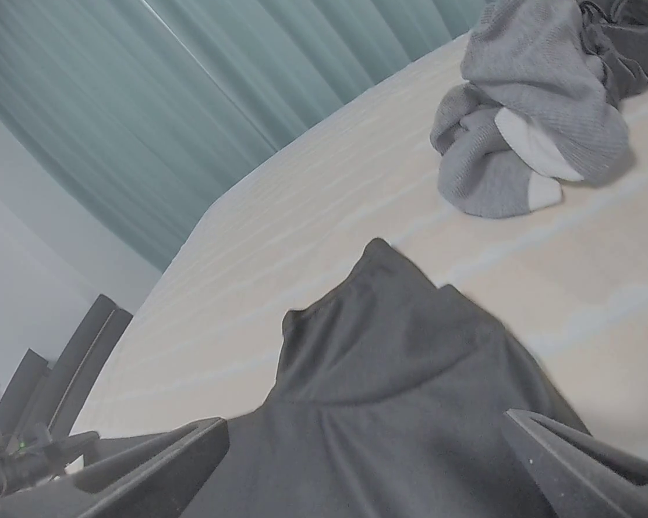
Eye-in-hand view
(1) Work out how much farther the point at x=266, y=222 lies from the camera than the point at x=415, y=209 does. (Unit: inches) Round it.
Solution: 13
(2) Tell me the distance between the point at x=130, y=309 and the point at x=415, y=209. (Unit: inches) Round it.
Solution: 105
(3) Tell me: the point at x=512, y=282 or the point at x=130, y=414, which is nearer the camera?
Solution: point at x=512, y=282
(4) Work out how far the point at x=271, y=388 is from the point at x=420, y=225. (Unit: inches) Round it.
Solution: 8
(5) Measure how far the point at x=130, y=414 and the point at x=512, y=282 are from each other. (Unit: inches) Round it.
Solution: 24
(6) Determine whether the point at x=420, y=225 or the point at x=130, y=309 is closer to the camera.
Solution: point at x=420, y=225
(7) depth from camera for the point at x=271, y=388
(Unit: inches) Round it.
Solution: 9
